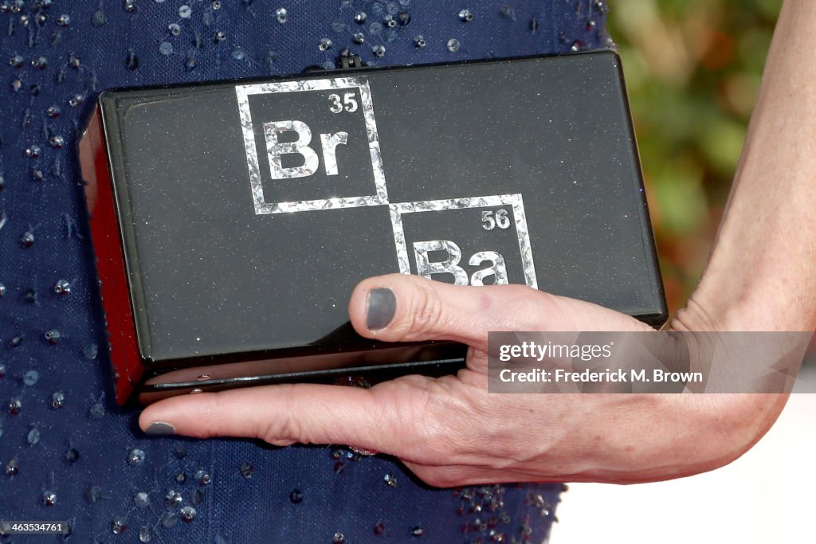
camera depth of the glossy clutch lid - 0.497 metres.
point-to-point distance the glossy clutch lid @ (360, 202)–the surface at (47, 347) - 0.125 metres.
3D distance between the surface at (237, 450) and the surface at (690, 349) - 0.172 metres.
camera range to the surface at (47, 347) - 0.510 metres.
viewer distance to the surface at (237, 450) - 0.518 metres.
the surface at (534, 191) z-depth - 0.506 metres.
